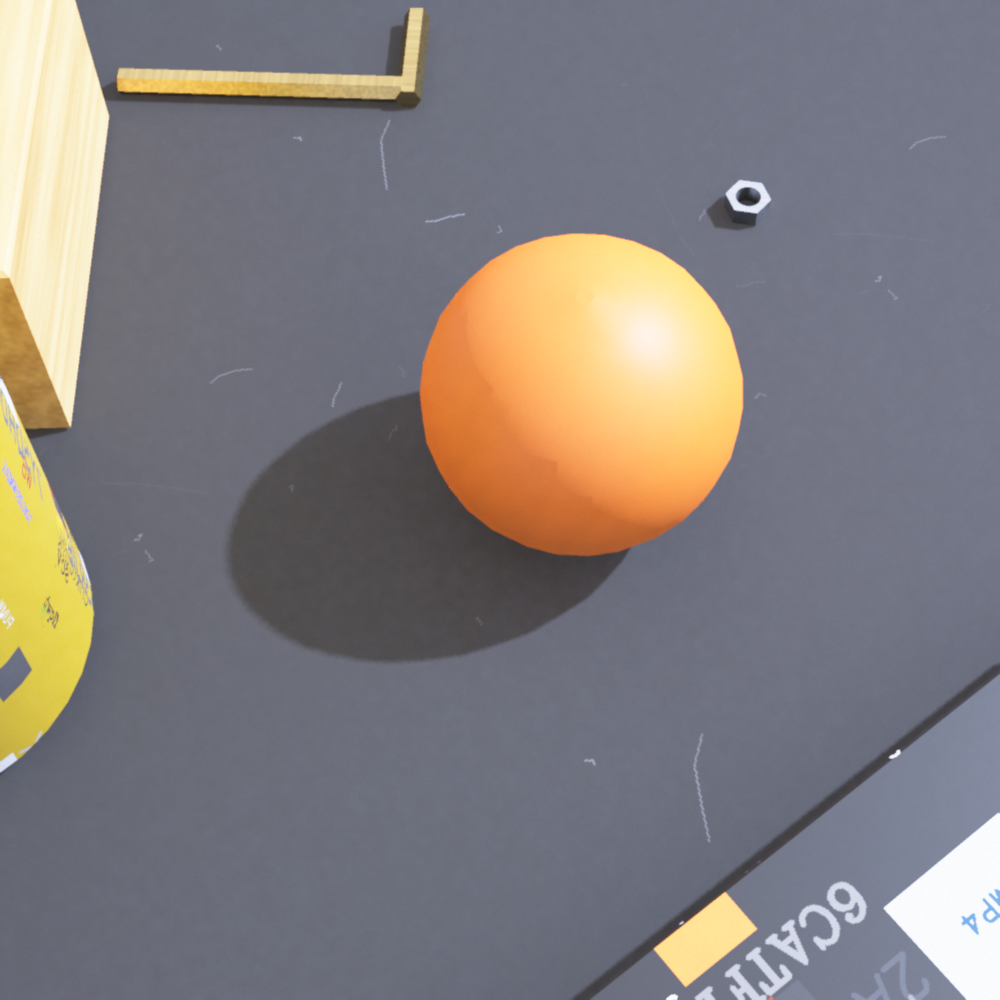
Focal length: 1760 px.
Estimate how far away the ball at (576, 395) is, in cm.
35.5
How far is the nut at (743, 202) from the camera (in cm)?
44.0
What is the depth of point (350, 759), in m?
0.362
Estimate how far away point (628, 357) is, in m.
0.335
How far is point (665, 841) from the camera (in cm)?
35.1
